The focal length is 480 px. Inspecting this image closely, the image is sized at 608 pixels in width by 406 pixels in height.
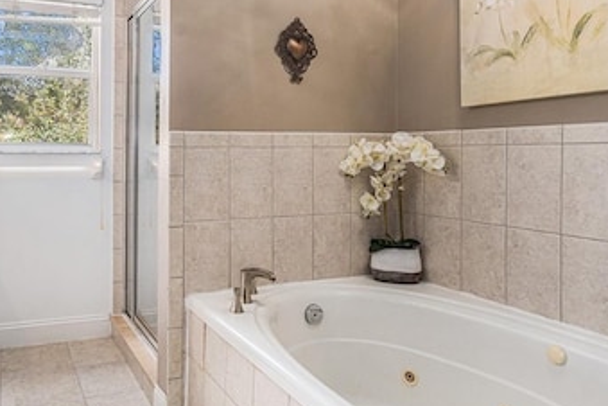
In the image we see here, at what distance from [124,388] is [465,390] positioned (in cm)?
146

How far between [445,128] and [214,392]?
144cm

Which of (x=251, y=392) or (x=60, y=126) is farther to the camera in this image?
(x=60, y=126)

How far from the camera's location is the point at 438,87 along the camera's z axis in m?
2.26

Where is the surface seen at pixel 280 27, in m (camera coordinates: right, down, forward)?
(-0.11, -0.77, 2.08)

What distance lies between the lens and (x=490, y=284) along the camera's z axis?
2.10 m

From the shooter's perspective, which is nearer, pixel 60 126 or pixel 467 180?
pixel 467 180

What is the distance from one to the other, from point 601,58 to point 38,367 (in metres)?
2.73

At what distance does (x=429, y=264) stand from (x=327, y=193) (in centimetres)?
54

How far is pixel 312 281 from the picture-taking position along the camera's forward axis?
2.23 m

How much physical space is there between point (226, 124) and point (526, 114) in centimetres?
111

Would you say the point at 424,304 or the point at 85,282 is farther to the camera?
the point at 85,282

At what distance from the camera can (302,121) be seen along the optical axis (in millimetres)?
2184

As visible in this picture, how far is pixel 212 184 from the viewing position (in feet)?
6.44

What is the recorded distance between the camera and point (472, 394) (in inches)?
74.5

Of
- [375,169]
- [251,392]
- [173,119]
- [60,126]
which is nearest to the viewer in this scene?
[251,392]

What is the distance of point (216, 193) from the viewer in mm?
1975

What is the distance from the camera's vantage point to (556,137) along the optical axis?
185 centimetres

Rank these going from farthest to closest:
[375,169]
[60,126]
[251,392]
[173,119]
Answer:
[60,126], [375,169], [173,119], [251,392]

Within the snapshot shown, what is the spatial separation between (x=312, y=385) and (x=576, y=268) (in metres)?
1.03

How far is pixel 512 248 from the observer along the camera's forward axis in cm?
202

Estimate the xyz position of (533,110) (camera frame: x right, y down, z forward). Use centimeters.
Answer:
(79, -35, 193)

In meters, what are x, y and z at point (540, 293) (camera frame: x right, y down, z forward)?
(0.78, 0.30, 1.94)
